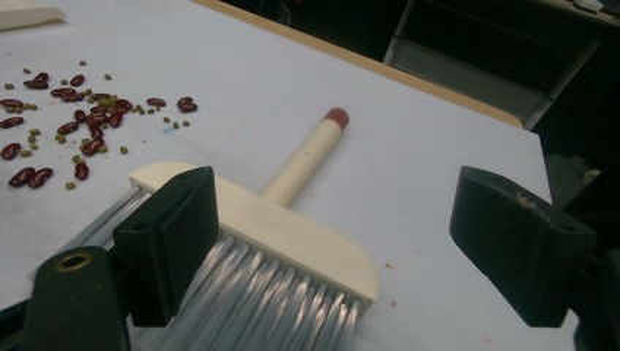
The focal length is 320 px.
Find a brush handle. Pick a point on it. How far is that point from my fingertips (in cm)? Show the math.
Where the fingertips would meet: at (334, 199), depth ≈ 11.2 cm
Brush handle: at (285, 186), depth ≈ 22.8 cm
Forward = object depth − fingertip depth = 22.8 − 11.2 = 11.6 cm
Right of the fingertips ≈ -2.5 cm
Down from the fingertips ≈ -0.1 cm
Distance = √(forward² + right² + down²) = √(11.6² + (-2.5)² + (-0.1)²) = 11.9 cm
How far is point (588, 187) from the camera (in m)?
1.252
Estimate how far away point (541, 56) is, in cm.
133.4
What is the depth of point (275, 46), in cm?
43.1
